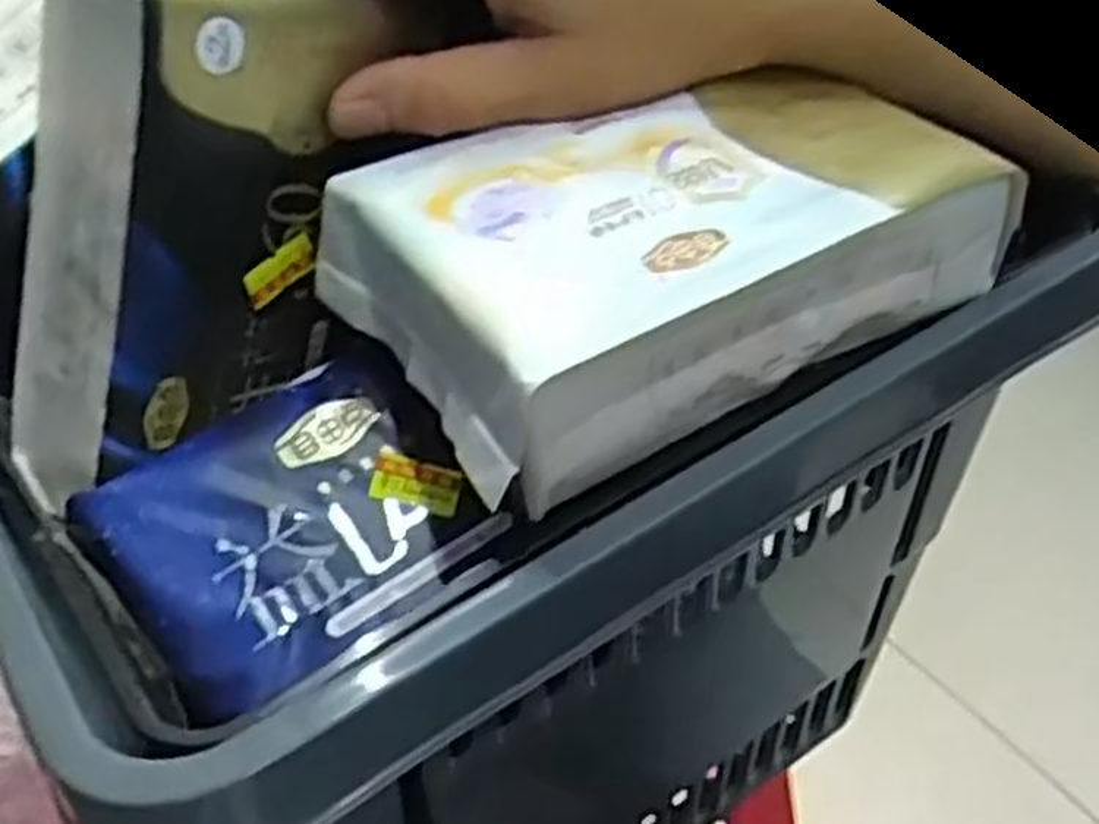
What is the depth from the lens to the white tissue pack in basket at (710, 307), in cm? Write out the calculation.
Edge pixels: (459, 463), (1025, 173)
True size parallel to the image plane ≈ 15.7 cm
Size in pixels = sqrt((1025 - 459)^2 + (463 - 173)^2) = 636 px
Focal length ≈ 1150 px
Depth = focal length * true size / size in pixels = 1150 * 15.7 / 636 = 28.4 cm
